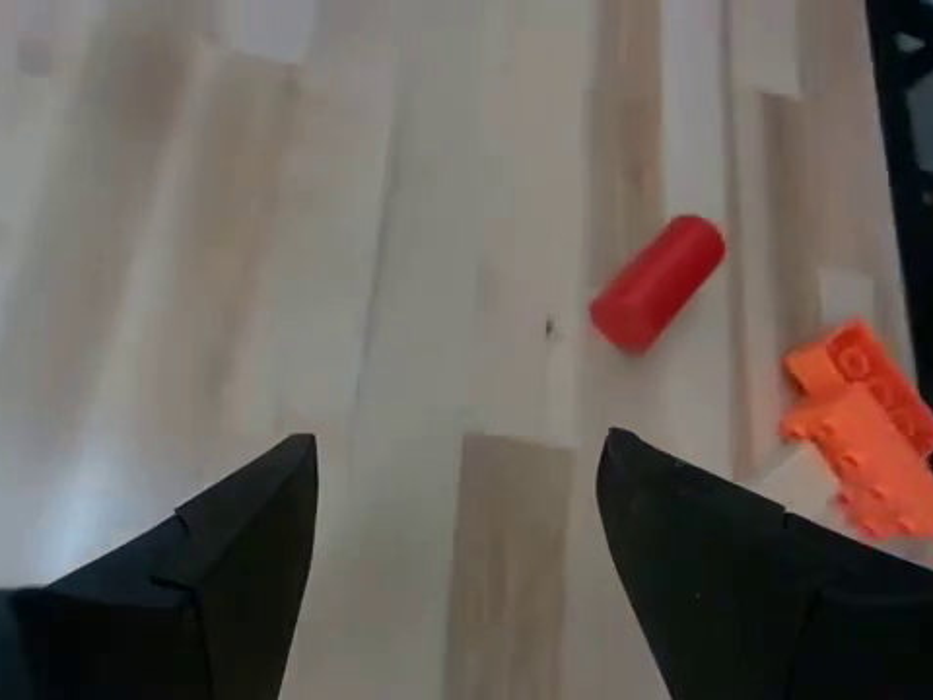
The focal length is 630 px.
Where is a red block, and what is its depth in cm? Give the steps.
Position in the image: (634, 310)
Endpoints: (608, 339), (710, 224)
Size in pixels = √((710 − 608)² + (339 − 224)²) = 154 px
Actual size ≈ 6.6 cm
Depth = focal length × actual size ÷ size in pixels = 630 × 6.6 ÷ 154 = 27.0 cm
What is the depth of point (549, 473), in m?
0.25
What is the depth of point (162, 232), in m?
0.24
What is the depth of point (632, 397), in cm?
26.8
